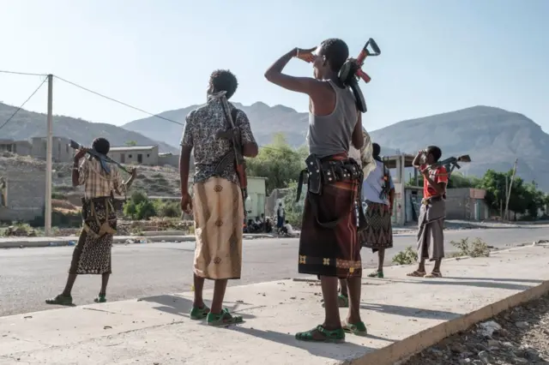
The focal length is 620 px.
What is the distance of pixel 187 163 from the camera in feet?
15.3

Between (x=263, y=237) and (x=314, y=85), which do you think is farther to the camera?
(x=263, y=237)

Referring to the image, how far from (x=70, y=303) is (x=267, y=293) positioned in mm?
1932

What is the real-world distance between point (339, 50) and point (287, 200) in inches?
1315

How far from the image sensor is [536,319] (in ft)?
20.5

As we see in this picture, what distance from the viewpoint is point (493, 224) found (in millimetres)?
50656

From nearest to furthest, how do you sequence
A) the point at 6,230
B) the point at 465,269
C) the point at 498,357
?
the point at 498,357, the point at 465,269, the point at 6,230

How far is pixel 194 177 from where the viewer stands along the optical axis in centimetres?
455

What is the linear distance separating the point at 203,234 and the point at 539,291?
4853 millimetres

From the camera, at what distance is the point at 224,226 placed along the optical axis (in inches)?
172

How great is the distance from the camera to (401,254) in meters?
11.4

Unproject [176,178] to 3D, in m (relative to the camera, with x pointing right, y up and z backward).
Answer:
(-11.93, 0.47, -74.94)

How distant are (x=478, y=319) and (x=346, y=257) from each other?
2118 millimetres

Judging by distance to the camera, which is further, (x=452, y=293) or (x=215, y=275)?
(x=452, y=293)

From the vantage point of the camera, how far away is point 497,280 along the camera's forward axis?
25.8 ft

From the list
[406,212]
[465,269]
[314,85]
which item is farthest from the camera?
[406,212]

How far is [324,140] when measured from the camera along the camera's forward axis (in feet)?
13.2

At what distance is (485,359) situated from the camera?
4.48m

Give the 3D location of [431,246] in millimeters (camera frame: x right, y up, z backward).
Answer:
(2096, -851, -8219)

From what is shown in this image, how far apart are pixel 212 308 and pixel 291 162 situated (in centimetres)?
5648

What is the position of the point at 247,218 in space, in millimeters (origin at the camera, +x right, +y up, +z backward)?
(-1331, -1754, -30406)

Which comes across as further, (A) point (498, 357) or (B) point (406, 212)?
(B) point (406, 212)

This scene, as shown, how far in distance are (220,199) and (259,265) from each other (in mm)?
7392
